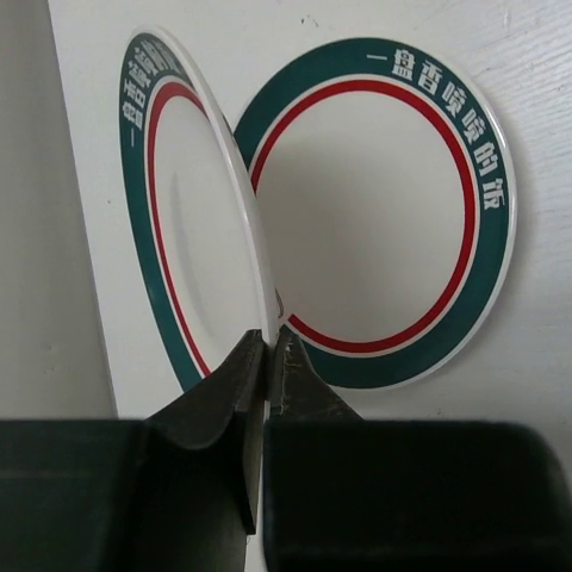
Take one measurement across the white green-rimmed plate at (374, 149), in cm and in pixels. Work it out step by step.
True span ≈ 16.4 cm
Edge pixels: (345, 40), (430, 370)
Span in the image = sqrt((430 - 345)^2 + (370 - 40)^2) = 341 px
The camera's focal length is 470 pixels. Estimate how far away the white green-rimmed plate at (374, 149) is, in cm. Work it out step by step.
Depth = focal length * true span / span in the image = 470 * 16.4 / 341 = 22.6 cm
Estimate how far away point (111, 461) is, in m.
0.032
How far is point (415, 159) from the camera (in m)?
0.219
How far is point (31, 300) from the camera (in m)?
0.485
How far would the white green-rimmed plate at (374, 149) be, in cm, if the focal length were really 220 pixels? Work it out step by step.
Depth = focal length * true span / span in the image = 220 * 16.4 / 341 = 10.6 cm
